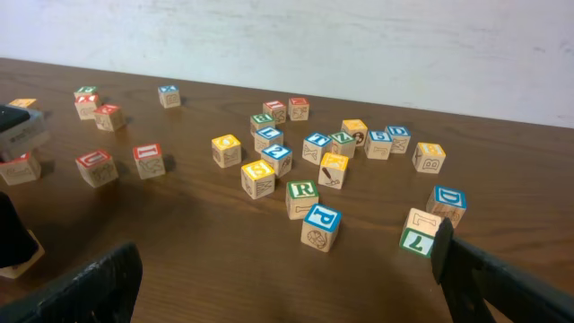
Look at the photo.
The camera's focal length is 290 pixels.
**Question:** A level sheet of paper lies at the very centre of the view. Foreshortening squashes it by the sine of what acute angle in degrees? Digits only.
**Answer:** 35

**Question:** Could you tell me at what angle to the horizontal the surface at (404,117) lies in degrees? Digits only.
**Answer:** 0

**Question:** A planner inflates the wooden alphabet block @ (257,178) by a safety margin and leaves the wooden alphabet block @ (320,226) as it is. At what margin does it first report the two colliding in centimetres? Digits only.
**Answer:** 6.6

